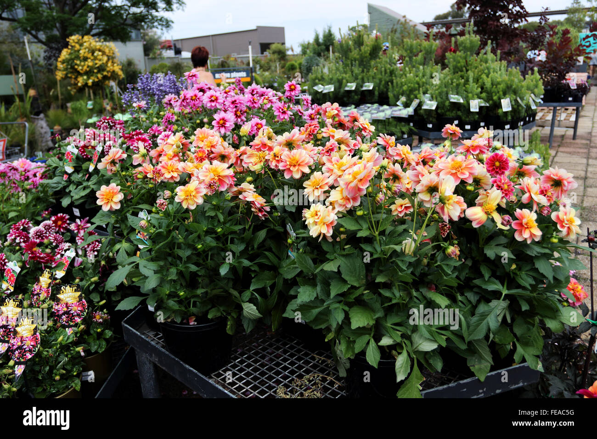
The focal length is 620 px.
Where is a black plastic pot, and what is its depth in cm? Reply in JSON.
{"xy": [199, 344], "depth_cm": 145.7}
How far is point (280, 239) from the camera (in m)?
1.560
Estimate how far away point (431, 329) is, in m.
1.258
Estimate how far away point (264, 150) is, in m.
1.521
